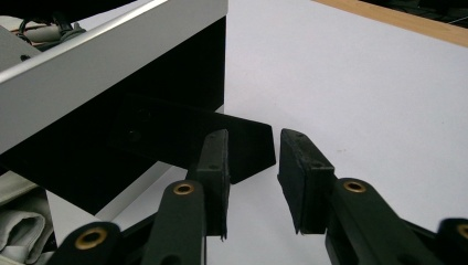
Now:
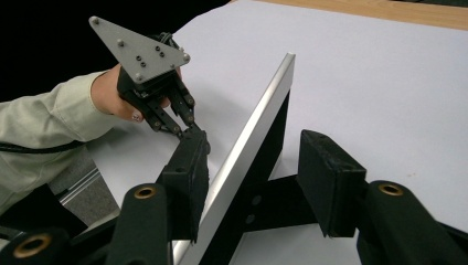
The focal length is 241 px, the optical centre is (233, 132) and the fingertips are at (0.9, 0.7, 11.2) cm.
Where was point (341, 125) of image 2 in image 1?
[289, 97]
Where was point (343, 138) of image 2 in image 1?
[287, 109]
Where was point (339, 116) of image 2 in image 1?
[289, 89]
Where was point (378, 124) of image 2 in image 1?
[323, 101]
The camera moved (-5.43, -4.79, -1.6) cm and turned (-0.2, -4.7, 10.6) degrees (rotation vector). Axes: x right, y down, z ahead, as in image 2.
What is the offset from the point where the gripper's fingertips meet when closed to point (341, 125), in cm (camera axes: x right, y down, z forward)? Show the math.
In image 1: (289, 97)
Lens distortion: small
With the camera's turn undone = (289, 97) rotated by (0.2, 4.7, -10.6) degrees = (302, 84)
Shift in y = 84 - 125 = -41 px
Pixels from centre = 84 - 132 = -48 px
Depth = (focal length * move down - pixels from centre * move ahead) / shift = (241 * (-4.79) - (-48) * (-1.6)) / (-41) = (-1154.39 - 76.8) / (-41) = -1231.19 / (-41) = 30.0 cm
Right of the camera = (x - centre x) * depth / focal length = (341 - 233) * 30.0 / 241 = 13.4 cm
Down from the camera = (y - centre y) * depth / focal length = (125 - 132) * 30.0 / 241 = -0.9 cm
Offset = (right, down, depth) - fingertips = (13.4, -0.9, 30.0) - (0.9, 0.7, 11.2) = (12.5, -1.6, 18.8) cm
Between the fingers? no
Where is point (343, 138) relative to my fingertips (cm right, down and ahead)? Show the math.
In image 1: (287, 109)
Lens distortion: small
With the camera's turn undone = (287, 109) rotated by (0.2, 4.7, -10.6) degrees = (303, 96)
Shift in y = 96 - 138 = -42 px
Pixels from centre = 96 - 132 = -36 px
Depth = (focal length * move down - pixels from centre * move ahead) / shift = (241 * (-4.79) - (-36) * (-1.6)) / (-42) = (-1154.39 - 57.6) / (-42) = -1211.99 / (-42) = 28.9 cm
Right of the camera ~ 13.3 cm
Down from the camera ~ 0.8 cm
Offset = (right, down, depth) - fingertips = (13.3, 0.8, 28.9) - (0.9, 0.7, 11.2) = (12.4, 0.1, 17.7) cm
Between the fingers? no
